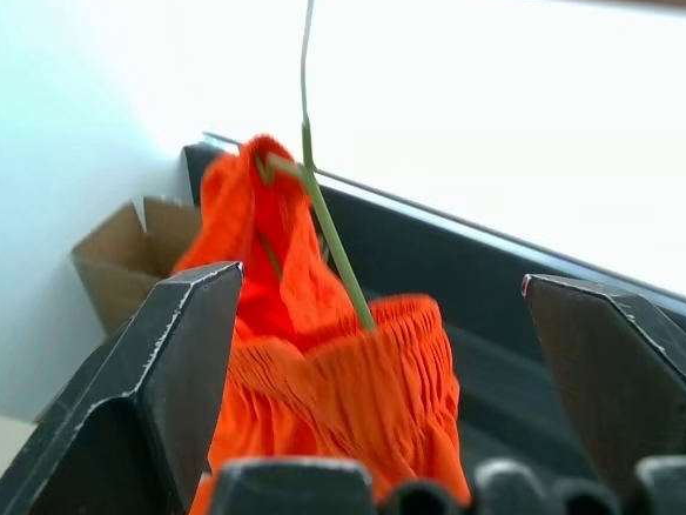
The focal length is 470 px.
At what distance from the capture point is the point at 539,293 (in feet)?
0.331

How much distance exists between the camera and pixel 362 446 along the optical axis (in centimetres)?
15.1

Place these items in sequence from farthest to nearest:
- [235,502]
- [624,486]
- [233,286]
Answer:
[233,286] > [624,486] > [235,502]

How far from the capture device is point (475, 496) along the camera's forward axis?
54mm

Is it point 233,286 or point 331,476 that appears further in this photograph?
point 233,286

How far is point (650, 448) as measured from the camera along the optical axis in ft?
0.219

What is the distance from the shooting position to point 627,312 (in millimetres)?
73

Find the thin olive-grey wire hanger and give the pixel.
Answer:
(329, 234)

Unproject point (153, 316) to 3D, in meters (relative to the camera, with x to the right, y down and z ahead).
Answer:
(-0.029, 0.009, 0.070)

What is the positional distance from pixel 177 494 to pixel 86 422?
19 mm

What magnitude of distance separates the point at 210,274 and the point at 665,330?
0.077 m

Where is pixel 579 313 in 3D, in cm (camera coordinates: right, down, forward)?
(4.3, 1.0, 8.3)

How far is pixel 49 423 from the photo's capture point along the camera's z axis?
5.7 centimetres

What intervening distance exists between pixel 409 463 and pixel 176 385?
0.343ft

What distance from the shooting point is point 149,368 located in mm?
62

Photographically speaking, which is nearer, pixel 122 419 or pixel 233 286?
pixel 122 419

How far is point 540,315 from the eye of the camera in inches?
3.93
